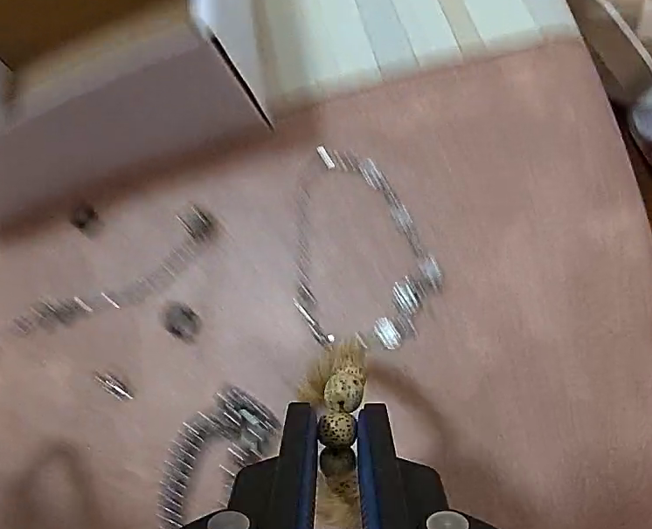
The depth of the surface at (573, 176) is 19.8 centimetres.
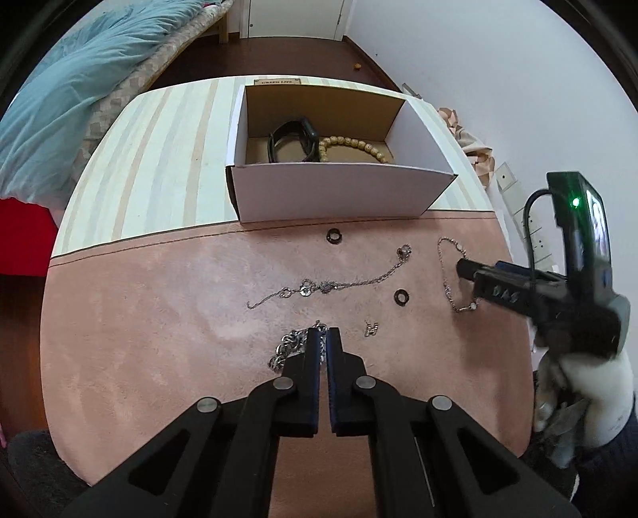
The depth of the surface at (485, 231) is 25.2 centimetres.
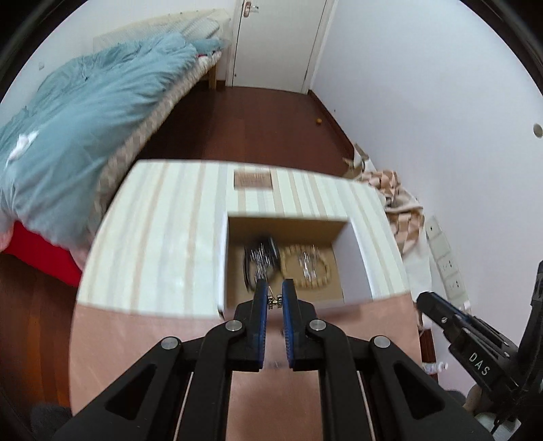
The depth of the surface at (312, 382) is 21.3 centimetres.
